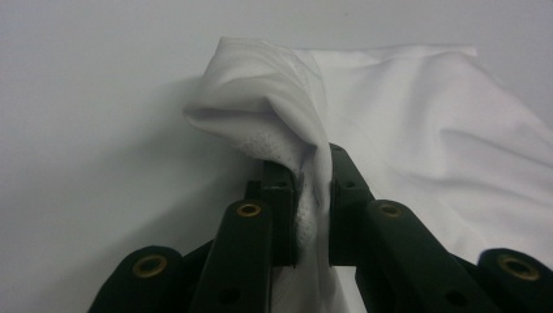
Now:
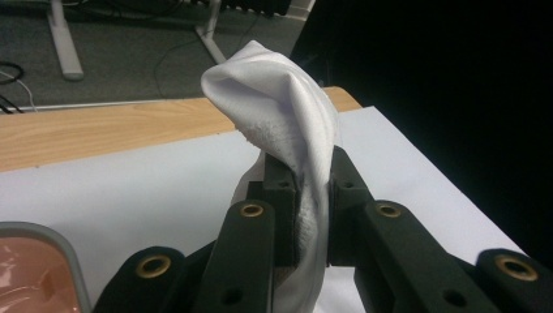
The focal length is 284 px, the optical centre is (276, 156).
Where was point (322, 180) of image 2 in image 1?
moved
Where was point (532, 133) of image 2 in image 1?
out of view
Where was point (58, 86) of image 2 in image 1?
out of view
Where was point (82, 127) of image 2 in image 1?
out of view
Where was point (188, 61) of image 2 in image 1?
out of view
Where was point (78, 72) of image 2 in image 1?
out of view
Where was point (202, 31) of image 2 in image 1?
out of view
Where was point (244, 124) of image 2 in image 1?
moved
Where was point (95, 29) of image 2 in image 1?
out of view
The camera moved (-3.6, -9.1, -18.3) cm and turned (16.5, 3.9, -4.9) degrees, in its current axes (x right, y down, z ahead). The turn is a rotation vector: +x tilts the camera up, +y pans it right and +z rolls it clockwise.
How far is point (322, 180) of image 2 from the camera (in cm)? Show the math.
Same point in image 1: it moved, so can't triangulate
Estimated depth ≈ 8.9 cm
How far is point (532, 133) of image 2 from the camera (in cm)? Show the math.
Same point in image 1: out of view, so can't triangulate
Estimated depth ≈ 69.9 cm
